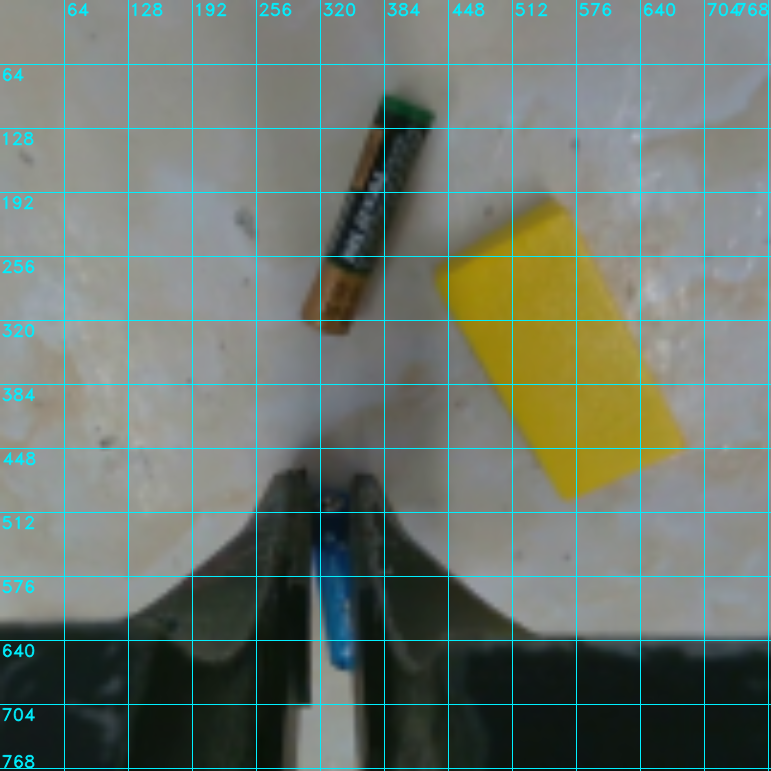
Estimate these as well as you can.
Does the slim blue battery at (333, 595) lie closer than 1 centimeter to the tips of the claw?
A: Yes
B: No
B: No
